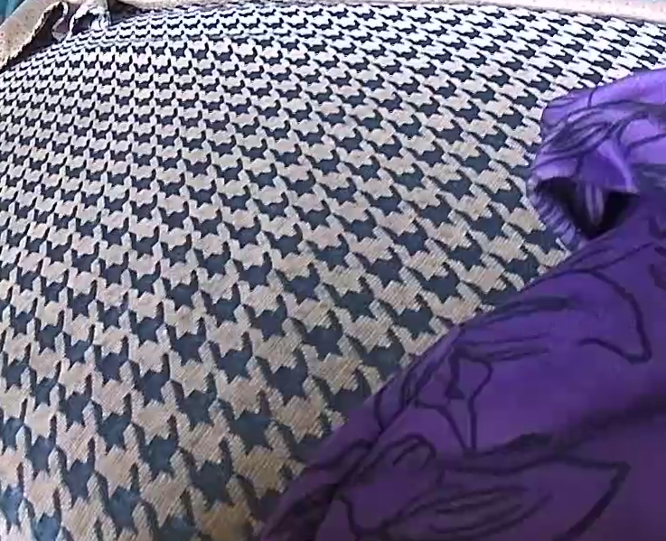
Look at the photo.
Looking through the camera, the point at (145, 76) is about 0.50 metres away.
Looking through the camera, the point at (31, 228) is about 0.35 metres away.
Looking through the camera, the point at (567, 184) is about 0.22 metres away.
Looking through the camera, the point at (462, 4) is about 0.50 metres away.
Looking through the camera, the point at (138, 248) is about 0.31 metres away.
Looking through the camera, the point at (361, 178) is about 0.32 metres away.
